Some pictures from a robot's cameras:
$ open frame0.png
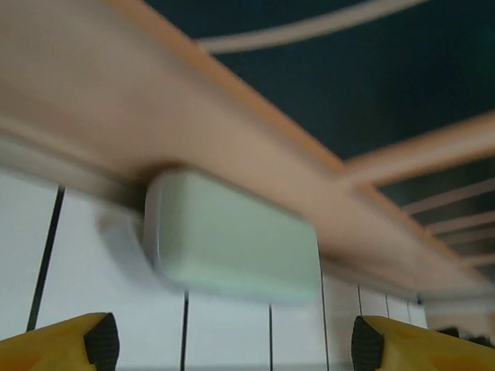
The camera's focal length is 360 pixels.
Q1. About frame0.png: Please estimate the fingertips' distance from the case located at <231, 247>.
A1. 6in

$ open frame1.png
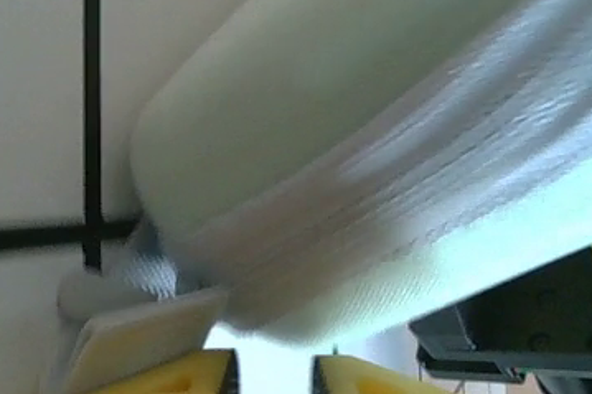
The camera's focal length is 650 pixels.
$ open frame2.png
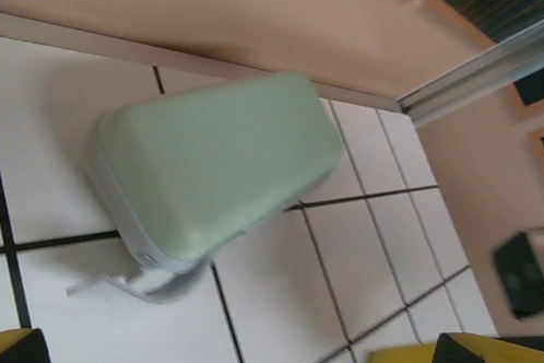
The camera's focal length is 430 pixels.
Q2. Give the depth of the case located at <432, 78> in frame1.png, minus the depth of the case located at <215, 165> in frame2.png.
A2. -5in

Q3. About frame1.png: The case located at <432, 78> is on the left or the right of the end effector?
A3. right

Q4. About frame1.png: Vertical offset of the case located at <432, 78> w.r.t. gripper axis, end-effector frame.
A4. up by 2in

